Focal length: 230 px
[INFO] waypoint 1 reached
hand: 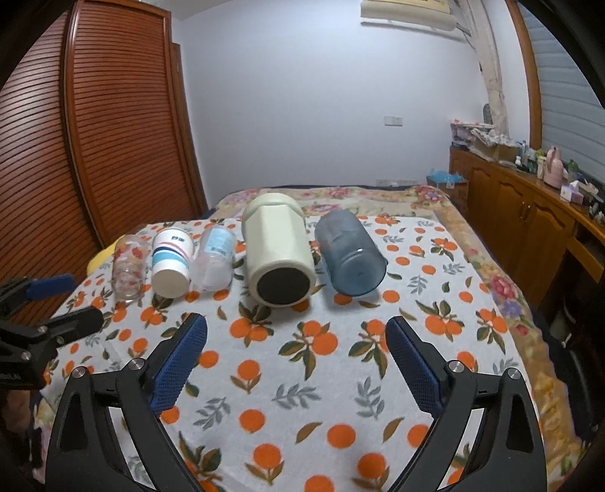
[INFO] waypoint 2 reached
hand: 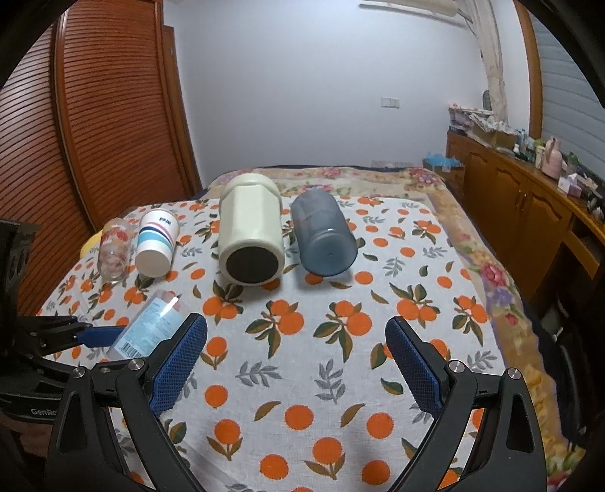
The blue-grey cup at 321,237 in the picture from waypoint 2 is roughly 6 cm across.
